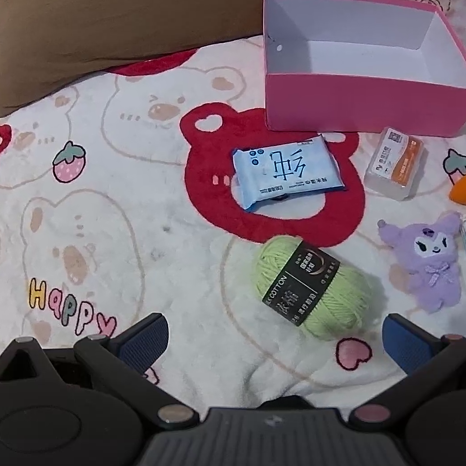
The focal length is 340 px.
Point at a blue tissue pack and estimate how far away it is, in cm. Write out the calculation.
Location: (286, 170)
Endpoints: (233, 182), (334, 158)
Span in the image = √((334 - 233)² + (182 - 158)²) = 104 px
Real span ≈ 13.0 cm
Depth = focal length · real span / span in the image = 340 · 13.0 / 104 = 42.5 cm
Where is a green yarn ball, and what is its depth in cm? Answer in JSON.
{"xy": [310, 287], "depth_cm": 30.4}
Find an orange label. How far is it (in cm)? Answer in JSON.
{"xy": [394, 162], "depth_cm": 39.3}
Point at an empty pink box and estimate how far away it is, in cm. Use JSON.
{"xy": [363, 103], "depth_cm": 38.0}
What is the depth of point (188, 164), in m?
0.422
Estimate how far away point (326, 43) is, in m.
0.500
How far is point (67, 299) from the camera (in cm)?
35.0
